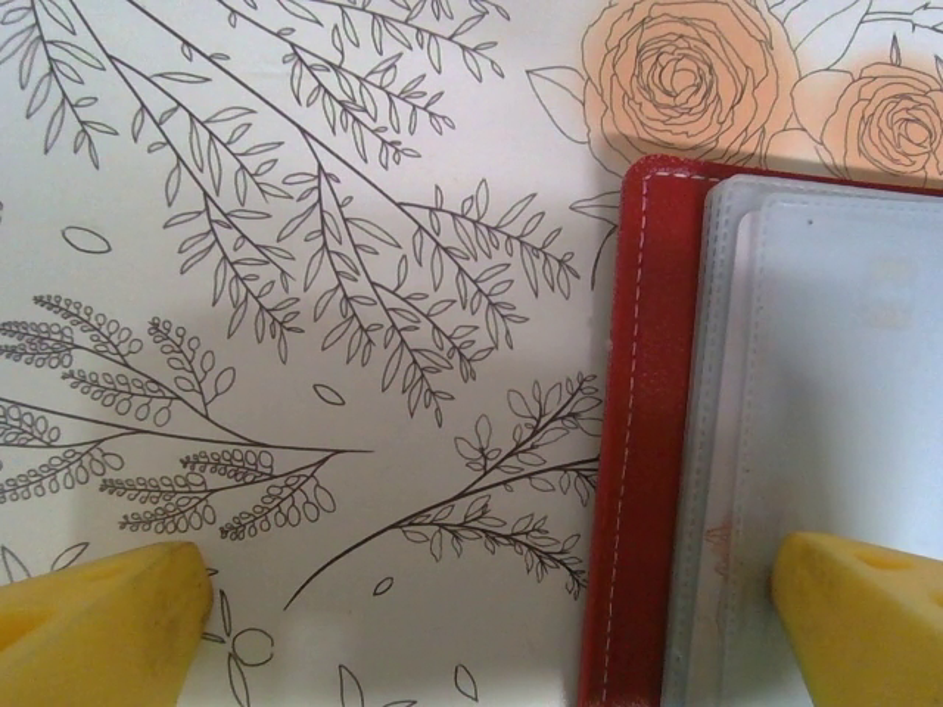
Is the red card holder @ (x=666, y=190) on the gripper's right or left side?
right
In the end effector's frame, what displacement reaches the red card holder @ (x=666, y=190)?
right 0.029 m, then up 0.055 m, then forward 0.026 m
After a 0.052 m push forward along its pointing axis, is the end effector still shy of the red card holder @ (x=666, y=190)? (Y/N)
N
